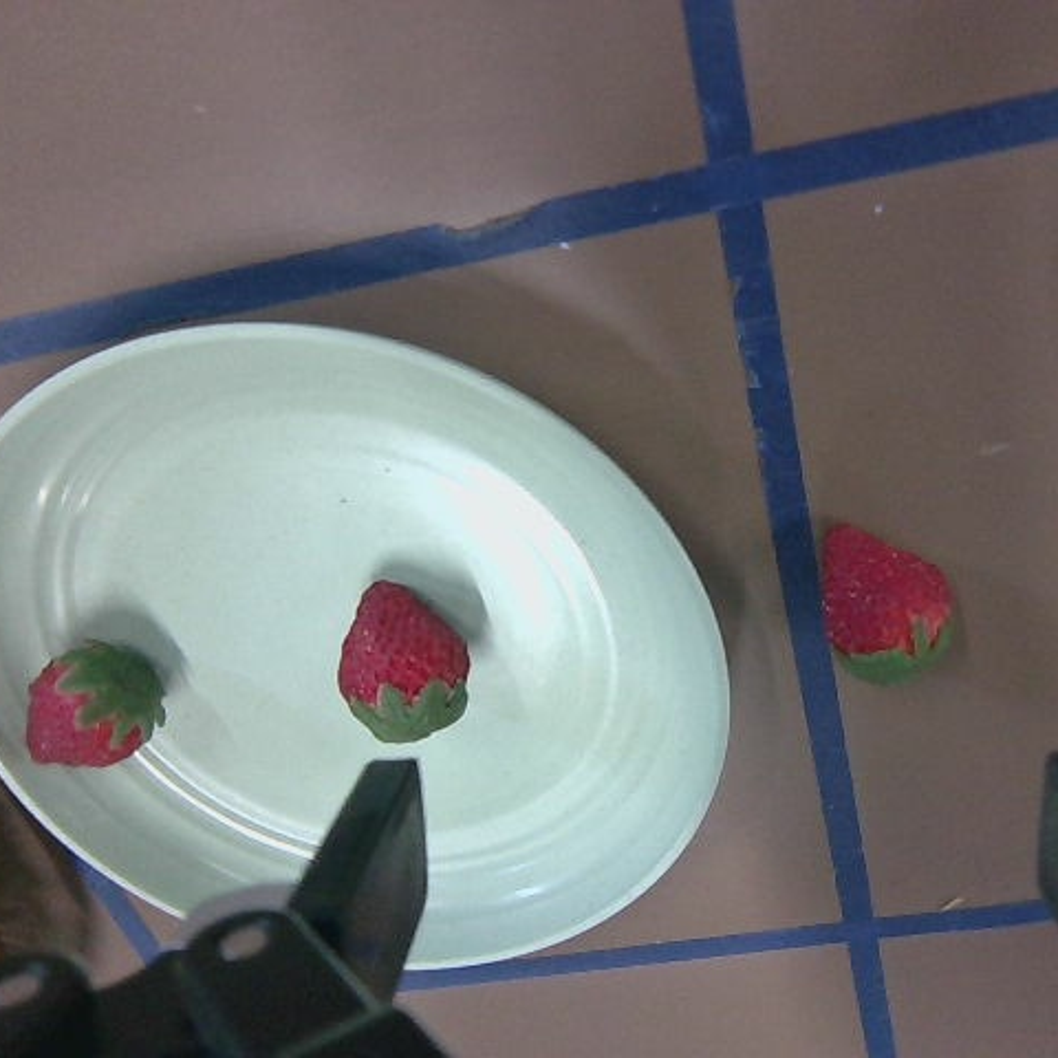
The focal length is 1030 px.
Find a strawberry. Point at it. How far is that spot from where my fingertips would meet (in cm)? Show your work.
Where the fingertips would meet: at (731, 775), depth ≈ 15.9 cm
Strawberry: at (402, 677), depth ≈ 24.2 cm
Ahead = object depth − fingertip depth = 24.2 − 15.9 = 8.3 cm
Right of the fingertips ≈ -7.1 cm
Down from the fingertips ≈ -0.3 cm
Total distance = √(ahead² + right² + down²) = √(8.3² + (-7.1)² + (-0.3)²) = 10.9 cm
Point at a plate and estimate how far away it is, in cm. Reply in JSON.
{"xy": [195, 497], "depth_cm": 24.9}
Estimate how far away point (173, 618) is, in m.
0.269
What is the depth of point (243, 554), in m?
0.259
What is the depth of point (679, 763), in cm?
26.9
